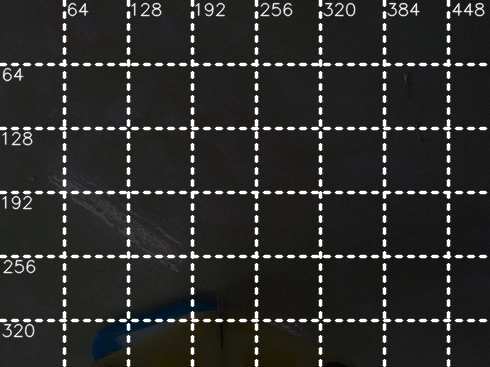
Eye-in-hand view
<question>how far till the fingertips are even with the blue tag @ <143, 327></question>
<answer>It's 1.2cm.</answer>
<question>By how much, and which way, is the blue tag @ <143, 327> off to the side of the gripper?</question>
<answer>Should be 2.5cm left.</answer>
